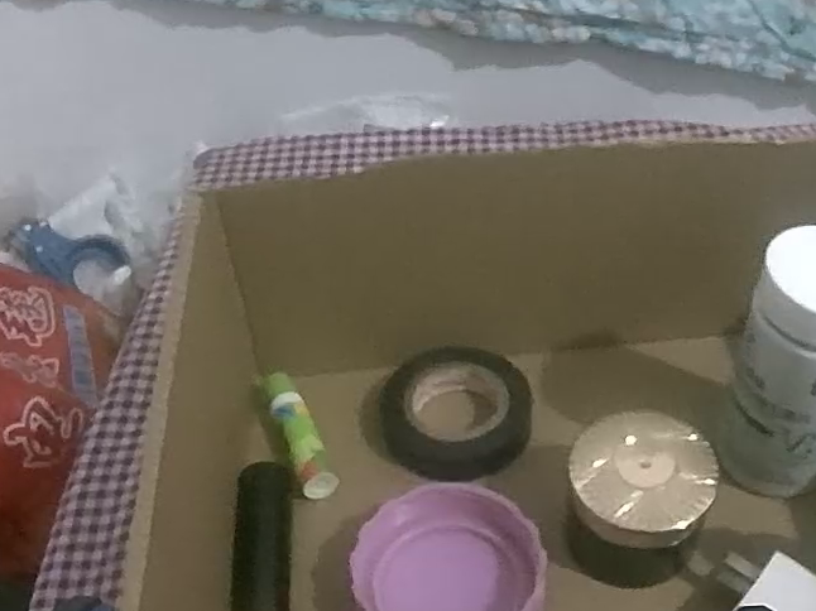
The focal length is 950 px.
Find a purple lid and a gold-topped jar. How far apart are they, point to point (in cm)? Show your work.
Purple lid: at (446, 576), depth ≈ 35.4 cm
Gold-topped jar: at (642, 481), depth ≈ 33.5 cm
Gap in the image plane ≈ 8.0 cm
Depth gap = 35.4 − 33.5 = 1.9 cm
Total distance = √(gap in the image plane² + depth gap²) = √(8.0² + 1.9²) = 8.2 cm
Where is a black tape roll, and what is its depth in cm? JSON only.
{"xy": [456, 412], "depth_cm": 41.2}
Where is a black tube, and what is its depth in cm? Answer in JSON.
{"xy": [260, 557], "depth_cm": 35.4}
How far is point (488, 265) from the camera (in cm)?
39.7
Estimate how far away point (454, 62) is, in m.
1.01
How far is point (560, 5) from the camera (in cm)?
92.9
